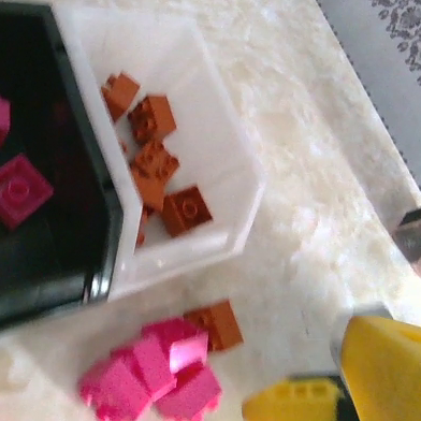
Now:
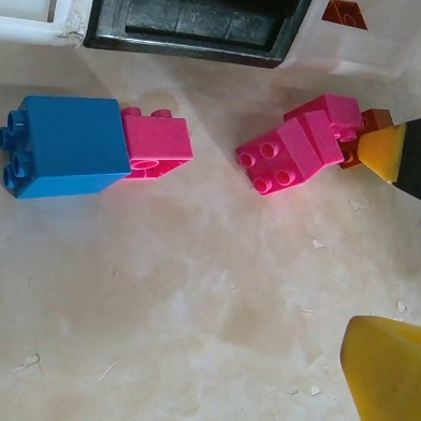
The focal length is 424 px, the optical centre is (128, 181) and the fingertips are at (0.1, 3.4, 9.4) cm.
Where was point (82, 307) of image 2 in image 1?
out of view
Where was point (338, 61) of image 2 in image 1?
[168, 273]
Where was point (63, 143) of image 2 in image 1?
out of view
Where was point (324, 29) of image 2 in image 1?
[143, 258]
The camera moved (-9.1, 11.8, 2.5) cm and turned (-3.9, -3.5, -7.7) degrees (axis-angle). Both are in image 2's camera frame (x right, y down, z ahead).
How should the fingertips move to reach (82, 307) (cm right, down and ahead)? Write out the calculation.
Same point in image 1: out of view, so can't triangulate
Depth ≈ 17.4 cm
Right of the camera = (x - centre x) · depth / focal length = (82 - 128) · 17.4 / 424 = -1.9 cm
Down from the camera = (y - centre y) · depth / focal length = (307 - 181) · 17.4 / 424 = 5.2 cm
Offset = (right, down, depth) - fingertips = (-1.9, 5.2, 17.4) - (0.1, 3.4, 9.4) = (-2.0, 1.8, 8.0) cm
Between the fingers? no
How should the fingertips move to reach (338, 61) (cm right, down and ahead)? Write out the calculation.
Same point in image 1: (168, 273)
Lens distortion: small
Corrected for the turn = (168, 273) rotated by (3.9, 3.5, 7.7) degrees = (183, 250)
Shift in y = 250 - 61 = 189 px
Pixels from centre = 250 - 181 = 69 px
Depth = (focal length · move down - pixels from centre · move ahead) / shift = (424 · 11.8 - 69 · 2.5) / 189 = (5003.2 - 172.5) / 189 = 4830.7 / 189 = 25.6 cm
Right of the camera ≈ 12.9 cm
Down from the camera ≈ -7.3 cm
Offset = (right, down, depth) - fingertips = (12.9, -7.3, 25.6) - (0.1, 3.4, 9.4) = (12.8, -10.7, 16.2) cm
Between the fingers? no
